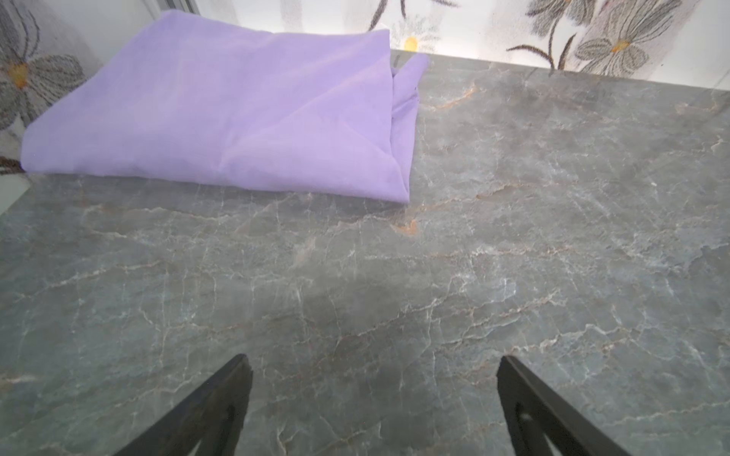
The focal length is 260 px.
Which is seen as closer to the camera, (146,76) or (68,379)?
(68,379)

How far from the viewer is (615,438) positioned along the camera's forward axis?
12.9cm

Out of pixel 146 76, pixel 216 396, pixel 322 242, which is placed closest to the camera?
pixel 216 396

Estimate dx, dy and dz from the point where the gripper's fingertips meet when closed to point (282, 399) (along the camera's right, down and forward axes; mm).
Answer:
(-46, 34, 36)

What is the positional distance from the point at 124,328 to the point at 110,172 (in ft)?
0.388

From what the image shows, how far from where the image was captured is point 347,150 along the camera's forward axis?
0.202 meters

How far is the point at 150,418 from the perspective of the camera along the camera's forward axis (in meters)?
0.124

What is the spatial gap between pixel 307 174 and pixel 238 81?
0.132m

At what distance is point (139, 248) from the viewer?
0.171m

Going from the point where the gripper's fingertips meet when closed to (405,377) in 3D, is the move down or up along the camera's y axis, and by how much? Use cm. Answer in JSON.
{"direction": "down", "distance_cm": 2.7}

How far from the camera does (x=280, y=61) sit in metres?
0.267

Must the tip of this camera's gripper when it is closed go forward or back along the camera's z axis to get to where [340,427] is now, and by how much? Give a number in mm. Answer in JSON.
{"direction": "forward", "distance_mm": 31}

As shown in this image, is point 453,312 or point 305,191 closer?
point 453,312

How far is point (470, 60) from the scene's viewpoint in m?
0.346

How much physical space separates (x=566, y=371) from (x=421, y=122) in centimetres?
21.9

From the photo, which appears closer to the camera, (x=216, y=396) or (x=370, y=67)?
(x=216, y=396)

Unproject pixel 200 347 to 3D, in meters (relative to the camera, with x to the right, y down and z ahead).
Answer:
(-0.094, 0.064, 0.142)

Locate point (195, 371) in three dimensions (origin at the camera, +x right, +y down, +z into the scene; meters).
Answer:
(-0.093, 0.073, 0.136)

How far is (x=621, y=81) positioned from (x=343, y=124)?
1.295ft

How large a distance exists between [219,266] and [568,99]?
1.310 feet

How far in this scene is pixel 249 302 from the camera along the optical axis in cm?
15.6

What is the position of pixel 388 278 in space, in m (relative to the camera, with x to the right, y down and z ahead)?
(0.012, 0.033, 0.168)

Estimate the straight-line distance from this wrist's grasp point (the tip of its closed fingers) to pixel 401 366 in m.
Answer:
0.055

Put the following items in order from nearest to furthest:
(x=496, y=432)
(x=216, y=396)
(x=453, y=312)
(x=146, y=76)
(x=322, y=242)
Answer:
1. (x=216, y=396)
2. (x=496, y=432)
3. (x=453, y=312)
4. (x=322, y=242)
5. (x=146, y=76)

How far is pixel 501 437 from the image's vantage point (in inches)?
5.02

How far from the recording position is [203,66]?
24.6 centimetres

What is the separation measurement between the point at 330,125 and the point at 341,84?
5.8 cm
